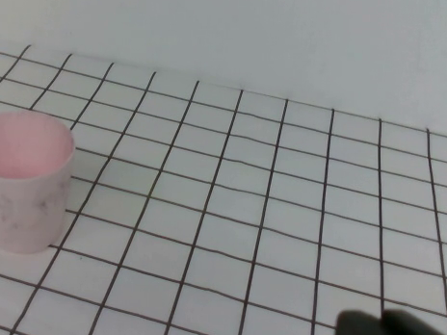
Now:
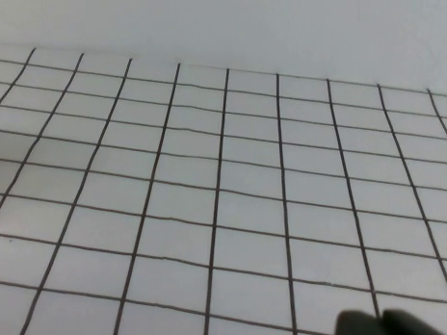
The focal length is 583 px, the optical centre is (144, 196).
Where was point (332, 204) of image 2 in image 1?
[362, 252]
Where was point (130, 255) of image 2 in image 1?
[178, 283]
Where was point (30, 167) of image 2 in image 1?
[100, 187]
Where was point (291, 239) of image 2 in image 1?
[319, 283]
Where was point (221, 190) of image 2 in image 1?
[263, 227]
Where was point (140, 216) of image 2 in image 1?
[190, 246]
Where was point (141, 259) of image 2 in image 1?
[187, 288]
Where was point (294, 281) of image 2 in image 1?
[316, 324]
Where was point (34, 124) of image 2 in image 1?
[106, 144]
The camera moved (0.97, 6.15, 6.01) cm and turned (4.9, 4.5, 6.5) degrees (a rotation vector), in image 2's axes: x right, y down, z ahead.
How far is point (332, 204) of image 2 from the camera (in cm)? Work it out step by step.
Match in image 1: (362, 252)
Lens distortion: small
With the camera's turn undone = (362, 252) rotated by (-4.9, -4.5, -6.5) degrees = (321, 278)
Parallax in y = 278 − 204 = 74 px
Pixels from centre = 278 − 196 = 82 px
Depth = (focal length × move down − pixels from centre × move ahead) ÷ parallax = (583 × 6.15 − 82 × 6.01) ÷ 74 = (3585.45 − 492.82) ÷ 74 = 3092.63 ÷ 74 = 41.8 cm
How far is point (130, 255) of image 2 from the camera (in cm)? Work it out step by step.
Match in image 1: (178, 283)
Lens distortion: small
With the camera's turn undone = (178, 283) rotated by (-4.9, -4.5, -6.5) degrees = (145, 333)
Parallax in y = 333 − 255 = 78 px
Pixels from centre = 333 − 196 = 137 px
Depth = (focal length × move down − pixels from centre × move ahead) ÷ parallax = (583 × 6.15 − 137 × 6.01) ÷ 78 = (3585.45 − 823.37) ÷ 78 = 2762.08 ÷ 78 = 35.4 cm
